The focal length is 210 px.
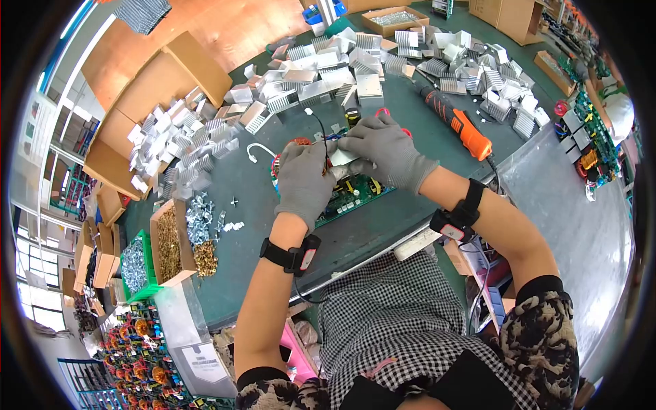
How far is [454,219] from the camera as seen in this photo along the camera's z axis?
272 millimetres

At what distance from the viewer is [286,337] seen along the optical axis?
0.730m

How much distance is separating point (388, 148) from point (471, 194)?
128 millimetres

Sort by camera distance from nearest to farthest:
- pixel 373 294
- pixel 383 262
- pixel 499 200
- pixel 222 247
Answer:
pixel 499 200
pixel 222 247
pixel 373 294
pixel 383 262

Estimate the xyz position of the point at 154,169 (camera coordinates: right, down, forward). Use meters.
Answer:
(-0.646, -0.155, 0.565)

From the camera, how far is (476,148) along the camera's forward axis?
12.50 inches

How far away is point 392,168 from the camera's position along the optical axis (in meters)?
0.264

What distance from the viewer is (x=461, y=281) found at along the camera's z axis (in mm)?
931

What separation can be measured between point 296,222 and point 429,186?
0.591 feet

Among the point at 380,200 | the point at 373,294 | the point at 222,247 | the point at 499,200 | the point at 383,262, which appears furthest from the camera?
the point at 383,262

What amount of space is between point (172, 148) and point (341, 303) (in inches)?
27.12

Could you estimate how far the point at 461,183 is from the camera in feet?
0.794

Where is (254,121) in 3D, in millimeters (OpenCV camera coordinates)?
(-171, -204, 427)

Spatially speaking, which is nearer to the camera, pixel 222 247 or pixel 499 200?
pixel 499 200

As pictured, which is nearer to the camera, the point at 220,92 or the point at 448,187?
the point at 448,187

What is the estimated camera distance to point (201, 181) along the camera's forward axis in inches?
18.52

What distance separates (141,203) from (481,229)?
1.005 m

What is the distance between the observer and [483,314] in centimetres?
75.7

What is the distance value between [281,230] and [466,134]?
0.379 meters

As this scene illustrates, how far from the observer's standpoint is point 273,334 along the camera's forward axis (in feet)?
0.791

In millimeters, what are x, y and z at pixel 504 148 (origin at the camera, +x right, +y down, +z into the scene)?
(403, -147, 344)

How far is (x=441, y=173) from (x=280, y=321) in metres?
0.299

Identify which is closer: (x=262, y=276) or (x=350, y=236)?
(x=262, y=276)
